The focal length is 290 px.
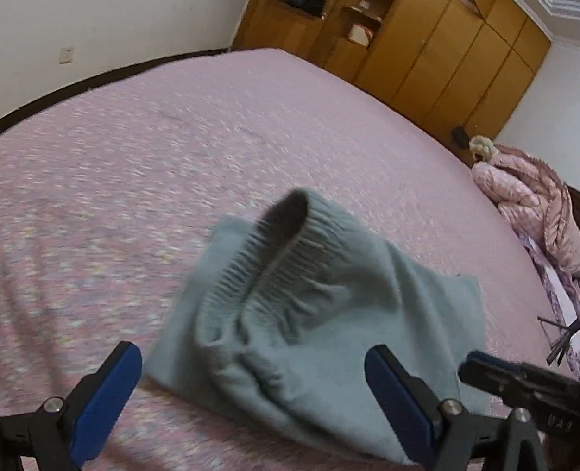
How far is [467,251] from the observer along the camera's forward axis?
0.493m

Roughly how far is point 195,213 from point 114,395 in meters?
0.198

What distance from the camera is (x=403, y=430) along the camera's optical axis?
7.3 cm

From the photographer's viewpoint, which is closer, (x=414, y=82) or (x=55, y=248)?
(x=55, y=248)

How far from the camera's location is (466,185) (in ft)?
3.426

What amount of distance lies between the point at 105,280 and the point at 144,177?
121 mm

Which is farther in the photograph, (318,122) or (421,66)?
(421,66)

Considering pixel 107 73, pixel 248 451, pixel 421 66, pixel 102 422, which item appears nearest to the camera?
pixel 102 422

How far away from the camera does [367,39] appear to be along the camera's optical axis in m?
2.317

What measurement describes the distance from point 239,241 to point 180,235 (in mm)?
50

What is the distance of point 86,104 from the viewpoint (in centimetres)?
30.1

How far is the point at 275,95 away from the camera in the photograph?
583mm

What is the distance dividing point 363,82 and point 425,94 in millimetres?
648

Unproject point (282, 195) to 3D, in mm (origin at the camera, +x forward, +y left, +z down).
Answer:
(321, 8, -45)

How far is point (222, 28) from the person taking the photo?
231.7cm

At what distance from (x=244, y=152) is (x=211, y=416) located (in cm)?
30.0

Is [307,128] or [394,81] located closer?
[307,128]

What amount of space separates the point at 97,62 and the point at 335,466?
1881 mm

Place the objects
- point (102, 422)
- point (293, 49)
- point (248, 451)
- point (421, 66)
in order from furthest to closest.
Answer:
point (293, 49) → point (421, 66) → point (248, 451) → point (102, 422)

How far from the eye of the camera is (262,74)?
693mm

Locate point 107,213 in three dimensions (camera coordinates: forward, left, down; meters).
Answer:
(0.207, 0.153, -0.022)

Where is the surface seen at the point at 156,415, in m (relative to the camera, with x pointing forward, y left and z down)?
(0.136, 0.080, 0.110)

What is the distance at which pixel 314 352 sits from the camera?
0.596 feet
